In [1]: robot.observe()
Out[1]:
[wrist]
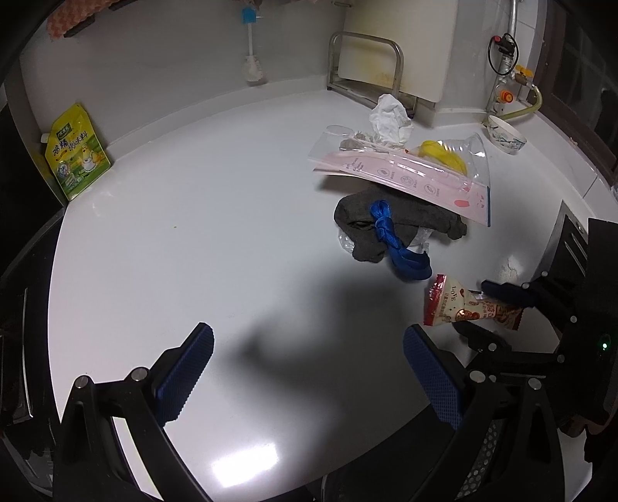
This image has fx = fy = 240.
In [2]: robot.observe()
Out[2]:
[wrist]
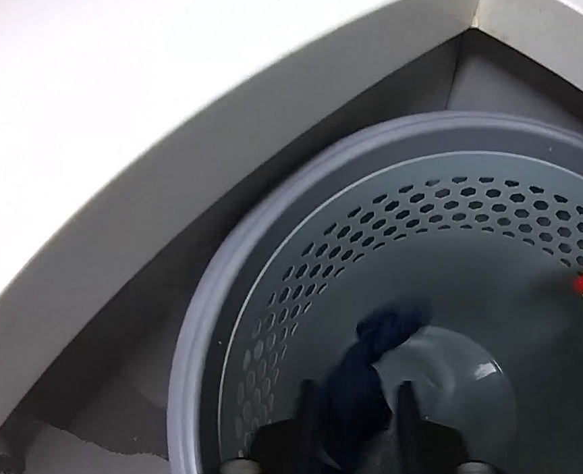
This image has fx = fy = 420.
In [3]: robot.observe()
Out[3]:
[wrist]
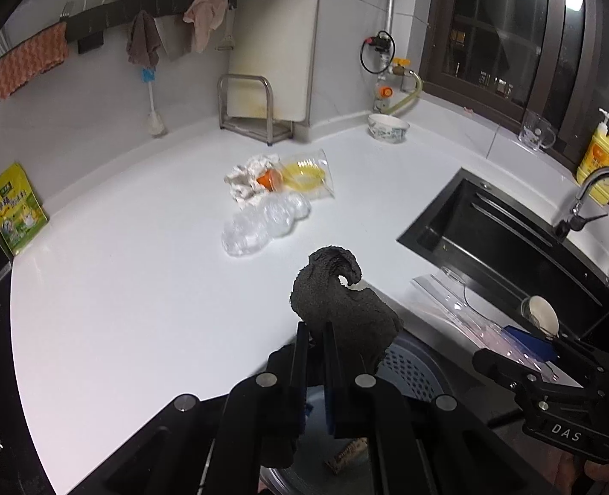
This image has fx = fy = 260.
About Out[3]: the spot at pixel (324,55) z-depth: 48.3 cm
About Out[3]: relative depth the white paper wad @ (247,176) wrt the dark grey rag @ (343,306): 27.3 cm
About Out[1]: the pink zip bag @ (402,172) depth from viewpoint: 19.9 cm
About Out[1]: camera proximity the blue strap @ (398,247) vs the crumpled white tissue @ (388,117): the blue strap
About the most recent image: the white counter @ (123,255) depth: 32.3 cm
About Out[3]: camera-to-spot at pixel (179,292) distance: 28.5 cm
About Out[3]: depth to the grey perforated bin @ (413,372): 33.5 cm
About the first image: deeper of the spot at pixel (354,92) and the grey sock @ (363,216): the spot at pixel (354,92)
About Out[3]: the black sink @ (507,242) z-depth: 54.2 cm
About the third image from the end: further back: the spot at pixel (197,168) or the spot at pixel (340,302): the spot at pixel (197,168)
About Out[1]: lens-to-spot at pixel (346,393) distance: 15.5 cm
